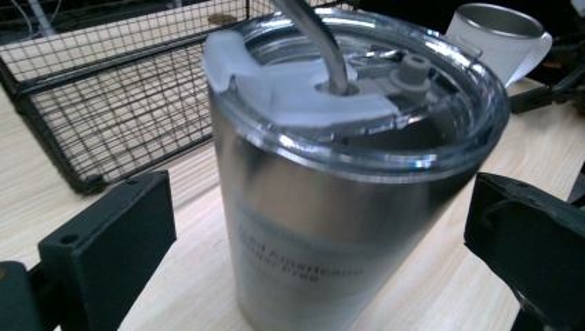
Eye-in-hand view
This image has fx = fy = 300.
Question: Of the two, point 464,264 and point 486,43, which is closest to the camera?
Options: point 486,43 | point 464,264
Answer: point 464,264

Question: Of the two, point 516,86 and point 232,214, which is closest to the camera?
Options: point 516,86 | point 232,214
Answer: point 232,214

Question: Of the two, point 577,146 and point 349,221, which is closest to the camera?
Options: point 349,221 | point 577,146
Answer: point 349,221

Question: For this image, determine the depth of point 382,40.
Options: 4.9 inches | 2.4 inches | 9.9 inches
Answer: 4.9 inches

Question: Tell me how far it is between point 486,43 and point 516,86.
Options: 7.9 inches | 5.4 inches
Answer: 7.9 inches

